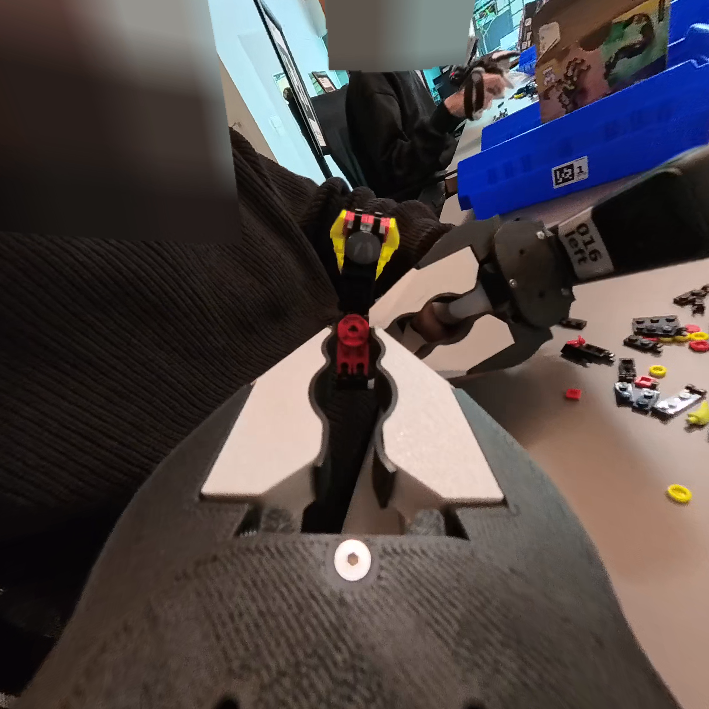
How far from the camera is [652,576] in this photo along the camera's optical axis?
0.442 feet

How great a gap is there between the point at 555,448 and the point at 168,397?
0.837ft

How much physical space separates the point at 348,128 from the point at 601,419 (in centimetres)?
113.5

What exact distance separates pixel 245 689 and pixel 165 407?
7.47 inches

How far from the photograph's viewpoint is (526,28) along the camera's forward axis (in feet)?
6.266

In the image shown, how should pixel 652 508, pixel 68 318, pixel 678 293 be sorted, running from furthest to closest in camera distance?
pixel 678 293 → pixel 68 318 → pixel 652 508

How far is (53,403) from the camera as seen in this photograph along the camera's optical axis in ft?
0.536

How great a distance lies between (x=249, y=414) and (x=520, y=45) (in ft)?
10.052

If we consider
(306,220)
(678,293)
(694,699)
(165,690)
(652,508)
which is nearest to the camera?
(165,690)

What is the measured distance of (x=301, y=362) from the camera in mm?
105

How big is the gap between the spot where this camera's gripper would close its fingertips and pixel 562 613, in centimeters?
12.5

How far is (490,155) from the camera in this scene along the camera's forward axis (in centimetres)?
43.5

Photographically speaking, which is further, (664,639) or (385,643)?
(664,639)

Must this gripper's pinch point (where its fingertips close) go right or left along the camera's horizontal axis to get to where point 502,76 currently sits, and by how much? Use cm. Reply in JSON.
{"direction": "right", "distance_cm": 36.2}

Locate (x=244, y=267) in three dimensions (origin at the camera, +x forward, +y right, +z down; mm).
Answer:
(273, -101, -80)

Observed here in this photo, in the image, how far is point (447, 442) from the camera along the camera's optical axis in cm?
7.6

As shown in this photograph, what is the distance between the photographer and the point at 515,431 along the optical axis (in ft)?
0.699

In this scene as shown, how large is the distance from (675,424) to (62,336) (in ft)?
1.174

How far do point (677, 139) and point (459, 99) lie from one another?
568mm

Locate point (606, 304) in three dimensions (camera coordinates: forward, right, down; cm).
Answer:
(25.9, 22.0, -4.4)

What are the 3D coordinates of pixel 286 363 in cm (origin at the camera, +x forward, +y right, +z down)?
(10.5, -2.4, 0.3)

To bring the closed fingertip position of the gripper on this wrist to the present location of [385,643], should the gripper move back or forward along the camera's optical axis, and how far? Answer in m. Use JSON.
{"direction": "back", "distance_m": 0.111}

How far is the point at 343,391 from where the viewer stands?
0.248 m

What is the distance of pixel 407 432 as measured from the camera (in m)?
0.078

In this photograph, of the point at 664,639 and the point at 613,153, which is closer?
the point at 664,639

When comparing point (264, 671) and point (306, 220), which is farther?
point (306, 220)

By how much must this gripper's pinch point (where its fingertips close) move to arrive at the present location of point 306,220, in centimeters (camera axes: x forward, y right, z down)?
(21.8, -6.0, -15.3)
